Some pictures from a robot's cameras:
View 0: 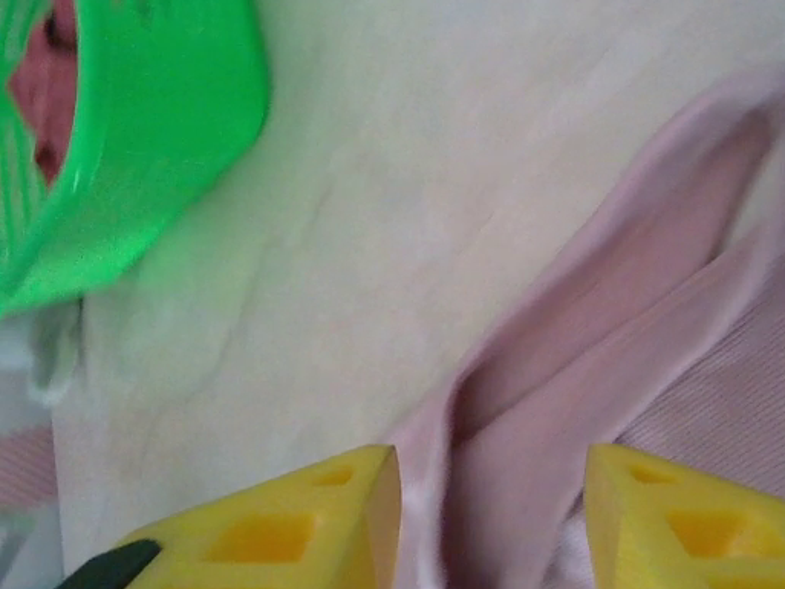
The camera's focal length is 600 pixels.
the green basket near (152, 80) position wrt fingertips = Left 15.0 cm; up 2.3 cm; forward 20.4 cm
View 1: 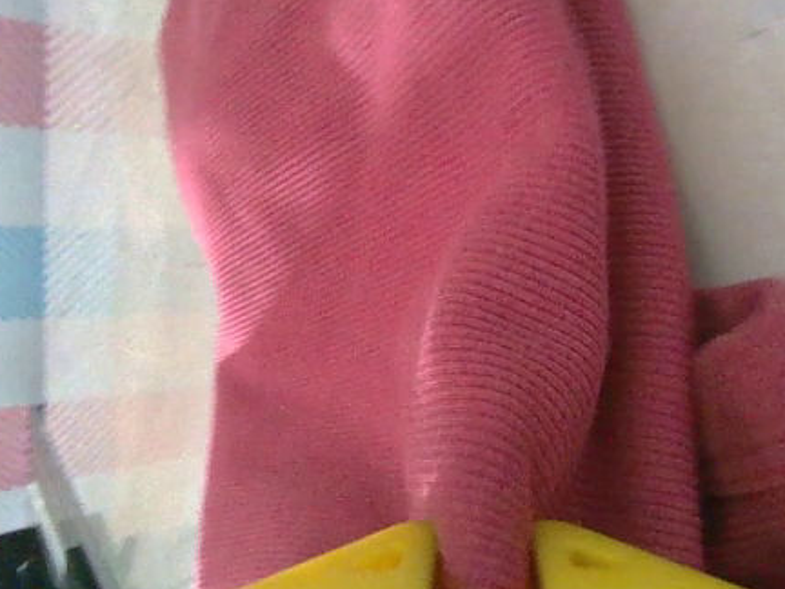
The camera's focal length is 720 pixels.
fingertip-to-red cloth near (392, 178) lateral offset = Left 1.9 cm
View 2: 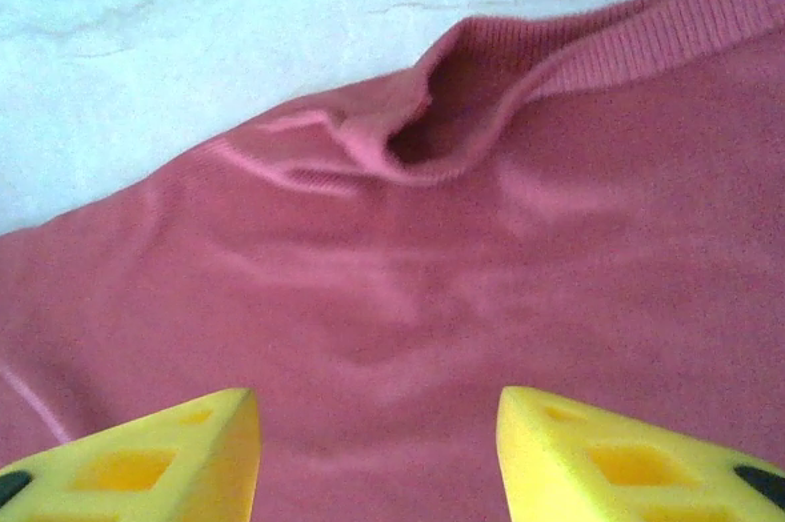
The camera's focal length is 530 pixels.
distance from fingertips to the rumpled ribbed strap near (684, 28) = 11.9 cm
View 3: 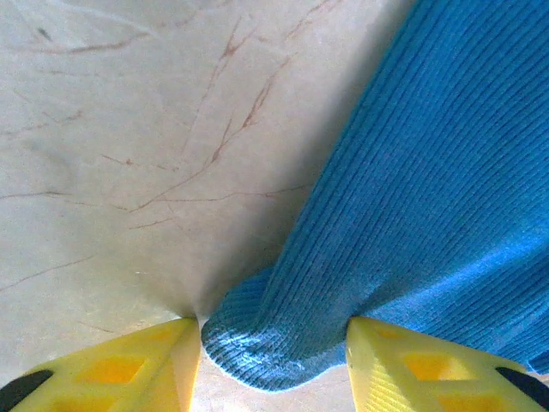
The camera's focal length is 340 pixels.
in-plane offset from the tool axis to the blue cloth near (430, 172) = Right 3.4 cm; up 4.7 cm
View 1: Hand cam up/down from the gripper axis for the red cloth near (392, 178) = Up
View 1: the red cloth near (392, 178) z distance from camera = 14.9 cm
